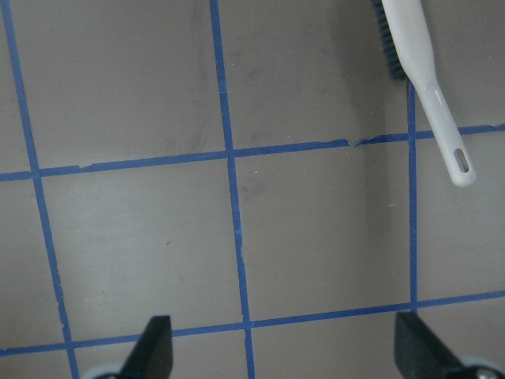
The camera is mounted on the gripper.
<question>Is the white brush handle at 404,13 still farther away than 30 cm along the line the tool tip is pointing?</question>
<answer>no</answer>
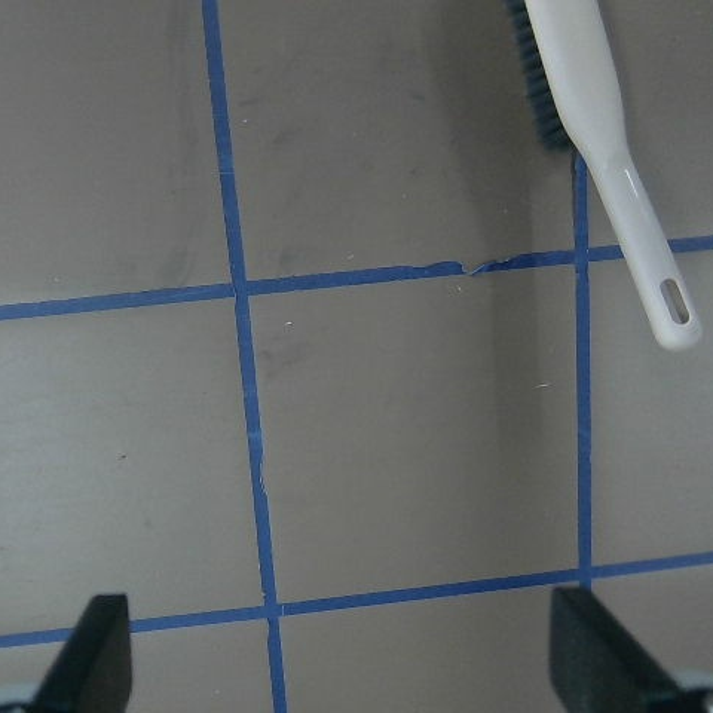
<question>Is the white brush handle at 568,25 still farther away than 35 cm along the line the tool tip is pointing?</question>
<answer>no</answer>
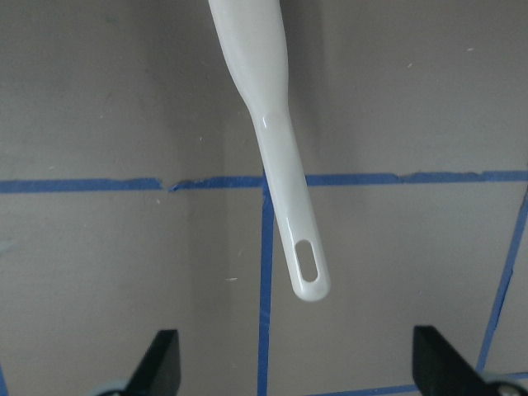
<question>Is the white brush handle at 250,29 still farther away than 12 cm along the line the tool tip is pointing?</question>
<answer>no</answer>
